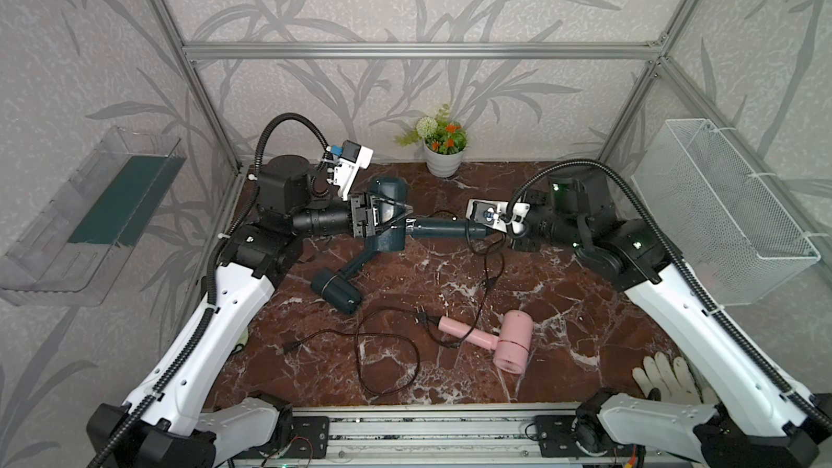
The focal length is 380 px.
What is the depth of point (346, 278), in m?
0.945
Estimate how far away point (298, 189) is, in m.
0.521
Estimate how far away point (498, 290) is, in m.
0.956
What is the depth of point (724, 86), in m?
0.811
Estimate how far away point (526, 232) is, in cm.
58.7
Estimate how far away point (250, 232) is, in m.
0.511
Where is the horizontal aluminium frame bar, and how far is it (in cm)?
(633, 50), 96.6 cm
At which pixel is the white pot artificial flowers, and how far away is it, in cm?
(444, 141), 107.7 cm
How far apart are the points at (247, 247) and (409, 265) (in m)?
0.562
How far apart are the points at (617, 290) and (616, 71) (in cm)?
78.2
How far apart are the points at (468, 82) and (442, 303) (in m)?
0.591
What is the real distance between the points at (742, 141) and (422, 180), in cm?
74.6
